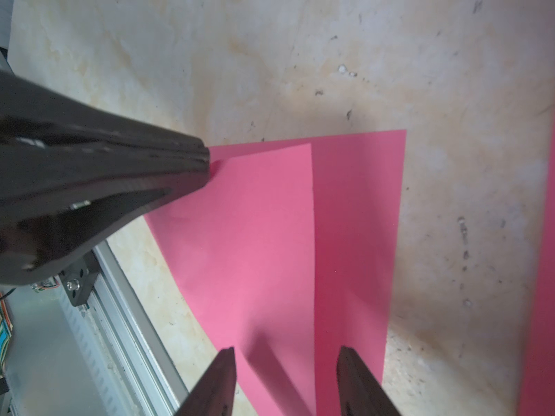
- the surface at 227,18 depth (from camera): 150 mm
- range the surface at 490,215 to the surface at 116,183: 128 mm
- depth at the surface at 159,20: 184 mm
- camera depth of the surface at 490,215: 86 mm
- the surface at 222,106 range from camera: 155 mm
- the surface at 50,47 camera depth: 288 mm
